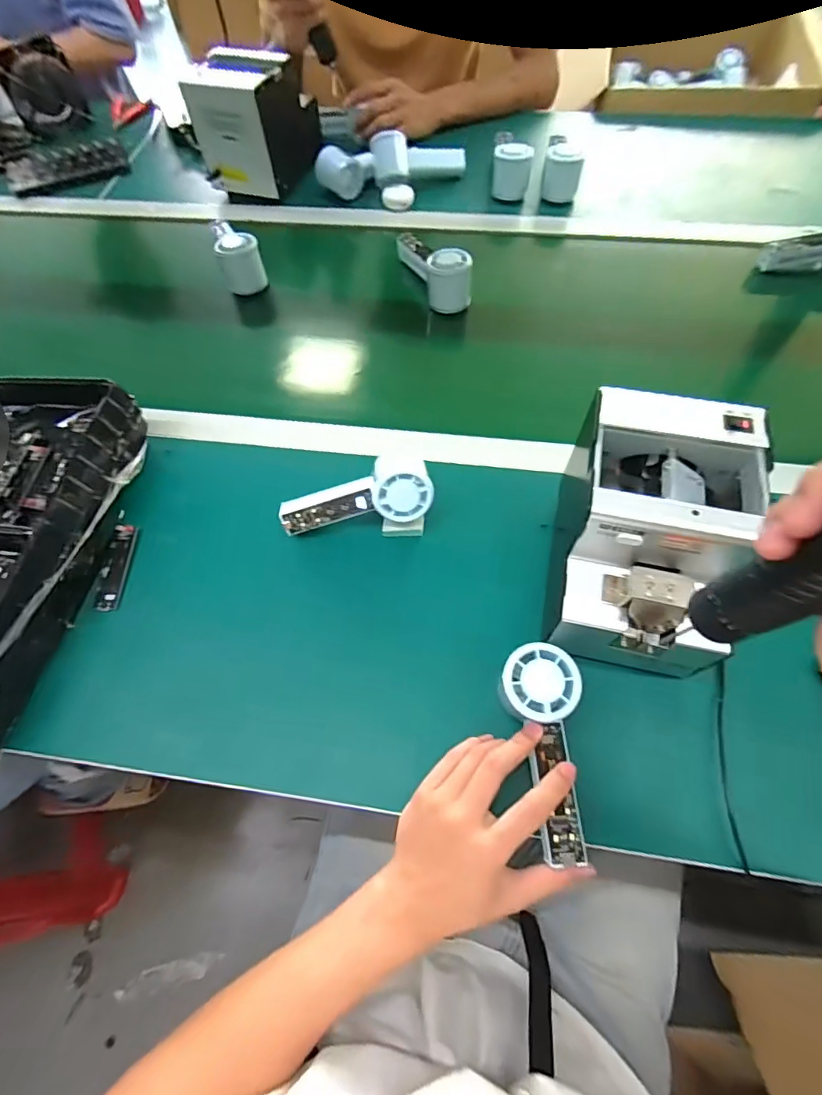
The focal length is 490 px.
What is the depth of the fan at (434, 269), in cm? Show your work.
Edges: (400, 234), (465, 311)
Physical size ~ 13.9 cm
Size in the image = sqrt((465 - 400)**2 + (311 - 234)**2) = 101 px
Distance from the camera = focal length * physical size / size in the image = 490 * 13.9 / 101 = 67.4 cm
